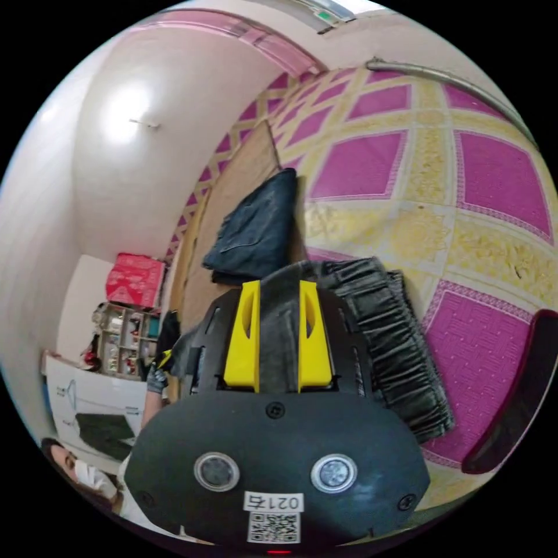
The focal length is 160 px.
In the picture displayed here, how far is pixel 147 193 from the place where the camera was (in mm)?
1367

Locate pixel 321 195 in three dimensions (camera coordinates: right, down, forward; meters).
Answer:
(0.078, -0.157, 0.266)

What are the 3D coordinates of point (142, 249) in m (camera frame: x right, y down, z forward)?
(-2.185, -0.534, 2.095)

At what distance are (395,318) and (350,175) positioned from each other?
238 mm

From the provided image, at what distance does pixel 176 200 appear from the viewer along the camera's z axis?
5.115 feet

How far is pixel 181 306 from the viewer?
896 millimetres

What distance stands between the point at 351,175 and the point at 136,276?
3017 mm

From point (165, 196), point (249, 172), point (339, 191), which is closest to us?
point (339, 191)

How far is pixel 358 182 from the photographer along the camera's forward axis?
21.1 cm

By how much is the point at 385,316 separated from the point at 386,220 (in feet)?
0.41

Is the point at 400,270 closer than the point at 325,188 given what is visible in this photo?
Yes

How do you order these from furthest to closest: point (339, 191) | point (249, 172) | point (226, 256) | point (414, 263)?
point (249, 172) > point (226, 256) > point (339, 191) > point (414, 263)

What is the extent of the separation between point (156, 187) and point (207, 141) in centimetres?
79.0

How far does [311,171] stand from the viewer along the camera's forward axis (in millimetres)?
305

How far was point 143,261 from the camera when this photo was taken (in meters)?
2.19

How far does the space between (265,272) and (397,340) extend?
8.26 inches

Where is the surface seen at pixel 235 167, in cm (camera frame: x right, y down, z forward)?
(-27.7, -75.6, 90.7)

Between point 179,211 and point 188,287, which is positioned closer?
point 188,287

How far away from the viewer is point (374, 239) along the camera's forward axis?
17.8 cm

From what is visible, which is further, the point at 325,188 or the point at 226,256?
the point at 226,256

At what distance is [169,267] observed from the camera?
248.2cm

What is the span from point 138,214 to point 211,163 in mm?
1235

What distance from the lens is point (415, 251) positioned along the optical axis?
0.452ft
